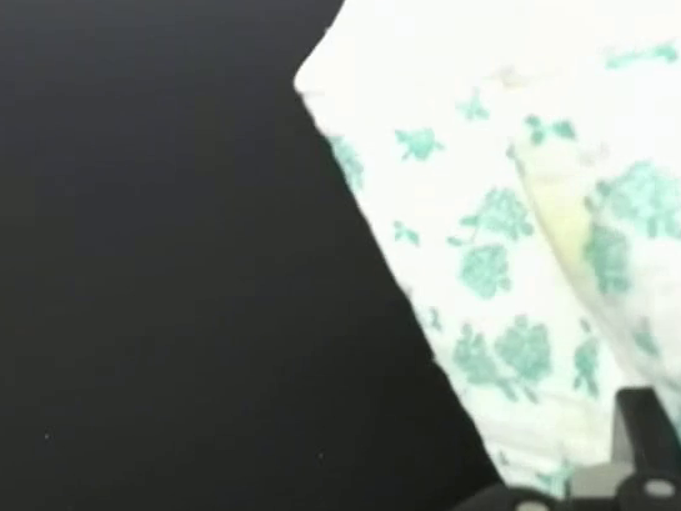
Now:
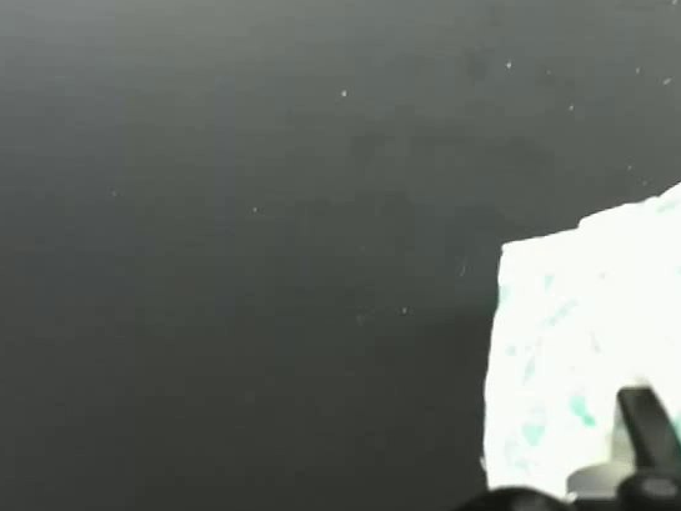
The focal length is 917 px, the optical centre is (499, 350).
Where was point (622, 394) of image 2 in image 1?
moved
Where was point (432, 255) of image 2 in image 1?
out of view
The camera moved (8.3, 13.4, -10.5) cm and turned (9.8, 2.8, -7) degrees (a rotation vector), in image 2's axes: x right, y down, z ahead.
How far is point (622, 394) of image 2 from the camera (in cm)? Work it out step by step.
Same point in image 1: it moved, so can't triangulate
Depth by eye ≈ 16.4 cm
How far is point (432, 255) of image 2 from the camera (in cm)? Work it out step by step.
Same point in image 1: out of view, so can't triangulate
Depth by eye ≈ 36.3 cm
